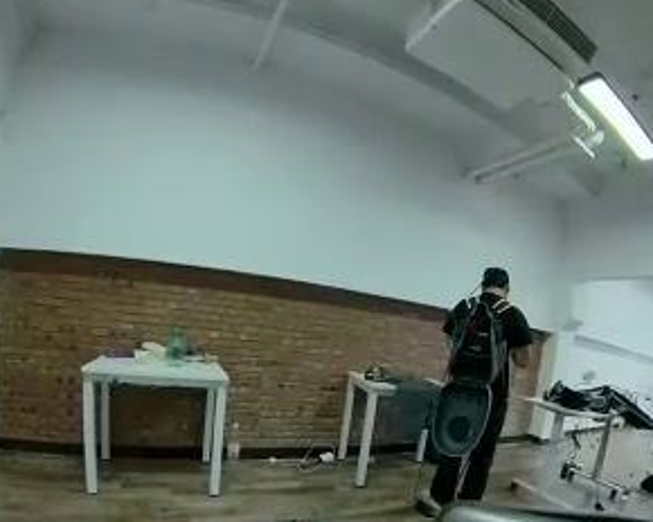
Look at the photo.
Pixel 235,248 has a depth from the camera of 2.30 meters.
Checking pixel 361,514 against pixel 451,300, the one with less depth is pixel 361,514.
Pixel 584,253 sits 3.77 meters from the camera.
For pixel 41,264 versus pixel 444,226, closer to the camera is pixel 41,264.
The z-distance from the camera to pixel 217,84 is 2.42 meters.
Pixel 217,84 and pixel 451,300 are 2.62 meters apart.
